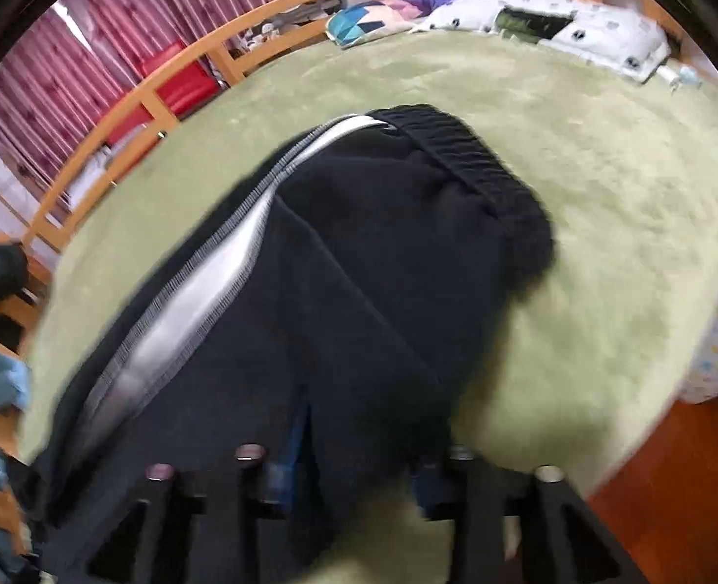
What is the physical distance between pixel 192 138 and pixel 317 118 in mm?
483

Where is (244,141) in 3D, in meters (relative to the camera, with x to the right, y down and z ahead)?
(-0.193, -0.262, 0.452)

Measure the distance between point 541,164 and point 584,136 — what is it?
3.29 inches

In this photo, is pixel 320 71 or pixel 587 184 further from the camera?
pixel 320 71

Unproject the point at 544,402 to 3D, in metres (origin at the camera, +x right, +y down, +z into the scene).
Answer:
(0.089, 0.050, 0.118)

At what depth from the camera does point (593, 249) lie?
14.9 cm

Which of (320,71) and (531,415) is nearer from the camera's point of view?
(531,415)

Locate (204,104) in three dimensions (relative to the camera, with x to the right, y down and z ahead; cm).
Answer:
(-87.9, -111.2, 135.5)

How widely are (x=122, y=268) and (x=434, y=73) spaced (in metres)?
0.588

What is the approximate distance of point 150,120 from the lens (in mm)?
1473

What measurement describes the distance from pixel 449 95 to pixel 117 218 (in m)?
0.781

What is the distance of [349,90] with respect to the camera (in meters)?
0.415

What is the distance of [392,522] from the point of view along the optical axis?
112 millimetres

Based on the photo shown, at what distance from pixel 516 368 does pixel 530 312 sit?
3.3 cm

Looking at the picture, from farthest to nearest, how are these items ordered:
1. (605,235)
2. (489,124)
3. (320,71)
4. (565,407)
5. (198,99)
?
(198,99) → (320,71) → (489,124) → (605,235) → (565,407)

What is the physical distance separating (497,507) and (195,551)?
6.5 centimetres

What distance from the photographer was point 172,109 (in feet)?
4.157

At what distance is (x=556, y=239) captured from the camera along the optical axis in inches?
6.39

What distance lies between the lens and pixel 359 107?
36.1cm

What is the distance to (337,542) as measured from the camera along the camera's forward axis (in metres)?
0.113

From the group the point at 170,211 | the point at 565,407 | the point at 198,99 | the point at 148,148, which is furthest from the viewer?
the point at 198,99

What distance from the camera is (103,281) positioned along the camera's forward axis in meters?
0.417

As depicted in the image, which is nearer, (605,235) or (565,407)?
(565,407)
